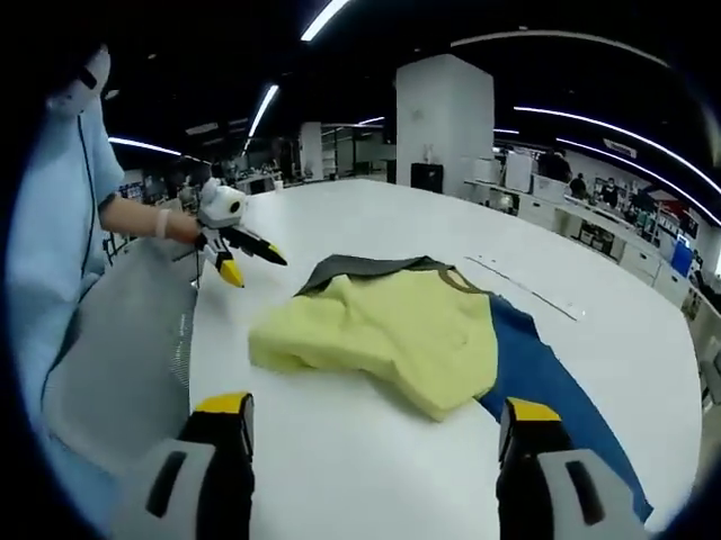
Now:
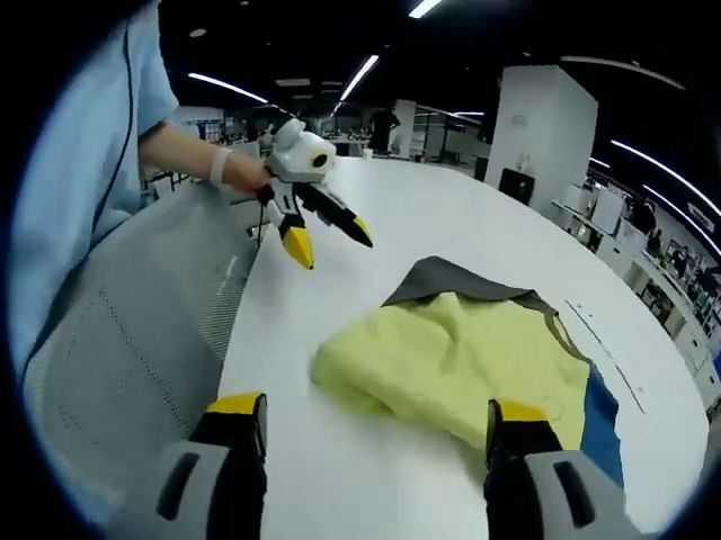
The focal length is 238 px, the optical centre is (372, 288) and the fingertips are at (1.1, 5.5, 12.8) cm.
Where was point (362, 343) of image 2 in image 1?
[278, 322]
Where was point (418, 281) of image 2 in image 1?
[318, 275]
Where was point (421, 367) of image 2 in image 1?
[327, 331]
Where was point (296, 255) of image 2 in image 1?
[230, 280]
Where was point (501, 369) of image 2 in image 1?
[399, 320]
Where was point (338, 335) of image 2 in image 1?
[263, 323]
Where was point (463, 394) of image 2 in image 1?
[366, 342]
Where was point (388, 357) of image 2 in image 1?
[300, 330]
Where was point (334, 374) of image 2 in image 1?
[264, 348]
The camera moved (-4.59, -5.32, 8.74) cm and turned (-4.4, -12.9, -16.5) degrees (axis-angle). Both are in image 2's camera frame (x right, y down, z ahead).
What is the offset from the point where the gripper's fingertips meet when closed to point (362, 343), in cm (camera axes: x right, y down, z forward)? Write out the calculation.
Same point in image 1: (278, 322)
Lens distortion: small
Without the rotation = (278, 322) rotated by (4.4, 12.9, 16.5) degrees = (333, 283)
Shift in y = 283 - 343 = -60 px
Pixels from centre = 283 - 288 = -5 px
Depth = (focal length · move down - pixels from centre · move ahead) / shift = (238 · (-5.32) - (-5) · 8.74) / (-60) = (-1266.16 - (-43.7)) / (-60) = -1222.46 / (-60) = 20.4 cm
Right of the camera ≈ -1.0 cm
Down from the camera ≈ 4.8 cm
Offset = (right, down, depth) - fingertips = (-1.0, 4.8, 20.4) - (1.1, 5.5, 12.8) = (-2.1, -0.7, 7.6) cm
Between the fingers? no
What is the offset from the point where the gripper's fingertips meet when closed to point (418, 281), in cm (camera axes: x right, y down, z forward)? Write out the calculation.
Same point in image 1: (318, 275)
Lens distortion: too large to triangulate
Estimated depth ≈ 30.3 cm
Right of the camera = (x - centre x) · depth / focal length = (418 - 372) · 30.3 / 238 = 5.9 cm
Down from the camera = (y - centre y) · depth / focal length = (281 - 288) · 30.3 / 238 = -0.9 cm
Offset = (right, down, depth) - fingertips = (5.9, -0.9, 30.3) - (1.1, 5.5, 12.8) = (4.8, -6.4, 17.5) cm
Between the fingers? no
